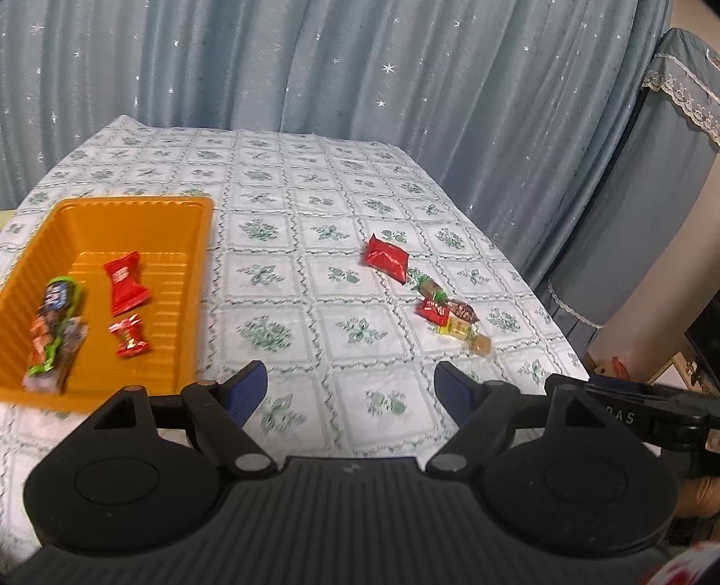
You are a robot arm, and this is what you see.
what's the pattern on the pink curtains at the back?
They're blue-grey, with small stars
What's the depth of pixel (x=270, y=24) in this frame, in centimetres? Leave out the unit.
58.2
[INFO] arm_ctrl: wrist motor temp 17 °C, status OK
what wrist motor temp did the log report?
The log reported a wrist motor temp of 17 °C.
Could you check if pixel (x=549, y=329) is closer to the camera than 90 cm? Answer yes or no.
yes
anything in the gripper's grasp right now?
No, it's empty
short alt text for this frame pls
Gripper facing a table with scattered snack packets
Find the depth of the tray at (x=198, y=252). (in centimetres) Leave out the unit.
29.4
